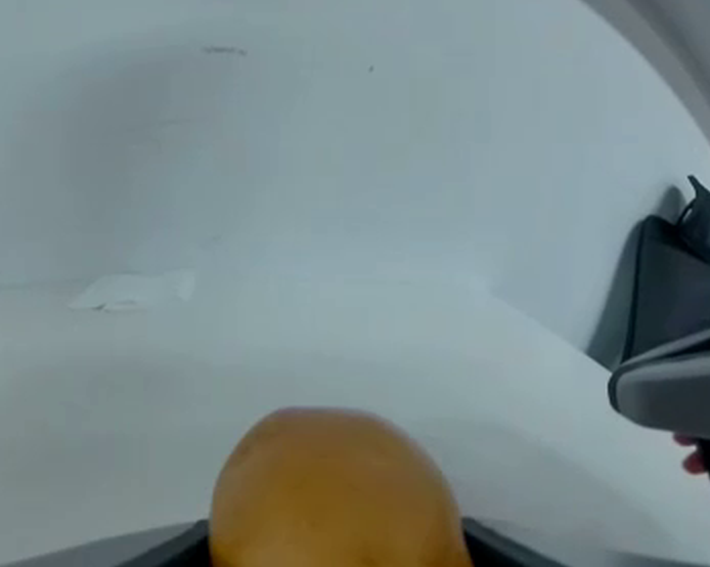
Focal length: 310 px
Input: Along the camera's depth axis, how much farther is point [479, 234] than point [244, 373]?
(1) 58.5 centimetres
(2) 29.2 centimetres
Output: 2
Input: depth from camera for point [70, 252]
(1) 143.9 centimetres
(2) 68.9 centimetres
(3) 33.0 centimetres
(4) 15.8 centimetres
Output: 3
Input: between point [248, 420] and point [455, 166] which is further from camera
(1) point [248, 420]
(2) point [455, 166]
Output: 2
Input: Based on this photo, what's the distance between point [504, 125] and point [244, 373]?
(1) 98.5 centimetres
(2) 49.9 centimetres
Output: 2
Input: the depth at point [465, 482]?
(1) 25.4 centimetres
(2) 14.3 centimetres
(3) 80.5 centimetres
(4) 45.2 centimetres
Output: 2
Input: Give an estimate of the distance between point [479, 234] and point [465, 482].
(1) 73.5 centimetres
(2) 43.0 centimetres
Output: 2
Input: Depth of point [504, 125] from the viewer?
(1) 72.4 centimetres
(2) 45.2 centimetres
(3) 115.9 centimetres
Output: 2
